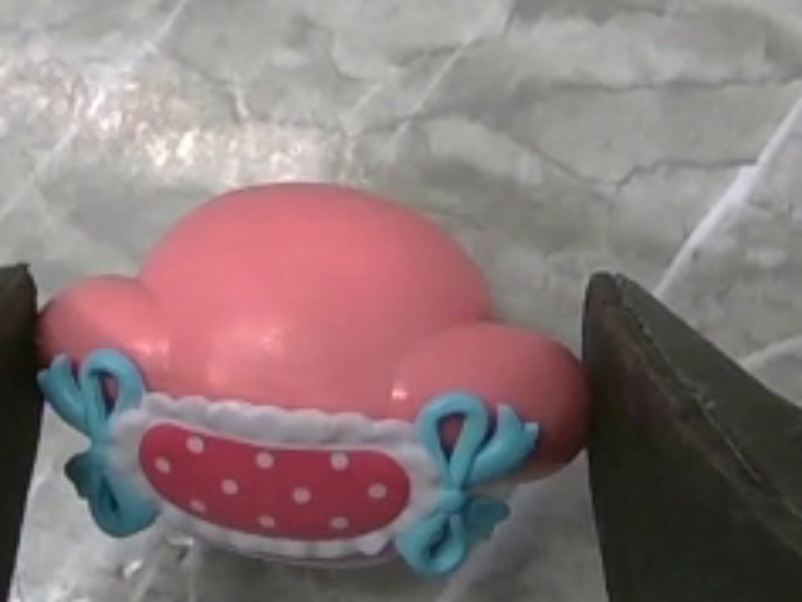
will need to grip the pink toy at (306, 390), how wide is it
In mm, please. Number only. 38
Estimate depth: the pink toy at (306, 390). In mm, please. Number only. 123
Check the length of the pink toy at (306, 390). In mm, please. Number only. 55
